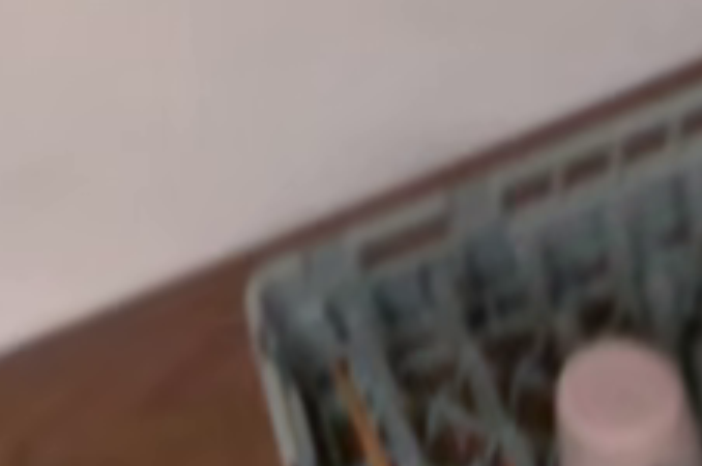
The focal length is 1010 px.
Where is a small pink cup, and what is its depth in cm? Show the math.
Location: (632, 445)
Edge pixels: (557, 442), (700, 442)
Size in the image = 700 − 557 = 143 px
Real size ≈ 6.6 cm
Distance from the camera = focal length × real size ÷ size in the image = 1010 × 6.6 ÷ 143 = 46.6 cm
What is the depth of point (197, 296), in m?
0.762
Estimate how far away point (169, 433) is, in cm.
67.8
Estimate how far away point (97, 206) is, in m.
0.728
